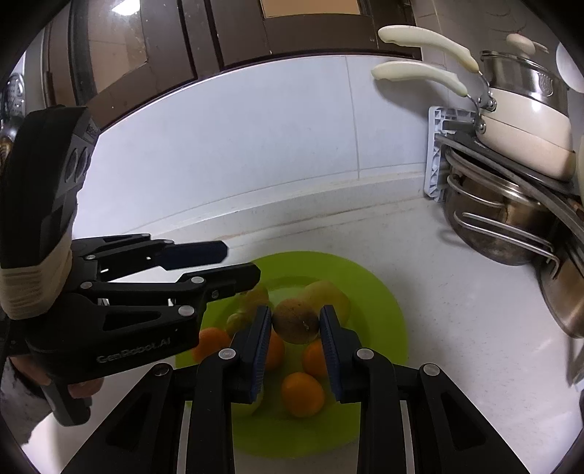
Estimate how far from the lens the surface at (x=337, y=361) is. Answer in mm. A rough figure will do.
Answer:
76 millimeters
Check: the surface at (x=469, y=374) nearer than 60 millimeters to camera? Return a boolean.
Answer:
false
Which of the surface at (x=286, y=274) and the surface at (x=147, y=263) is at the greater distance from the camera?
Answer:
the surface at (x=286, y=274)
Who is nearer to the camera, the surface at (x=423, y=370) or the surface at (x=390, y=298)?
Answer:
the surface at (x=423, y=370)
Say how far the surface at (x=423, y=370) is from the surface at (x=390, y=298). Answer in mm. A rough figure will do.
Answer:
140 millimeters
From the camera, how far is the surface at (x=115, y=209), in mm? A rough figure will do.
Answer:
300 millimeters
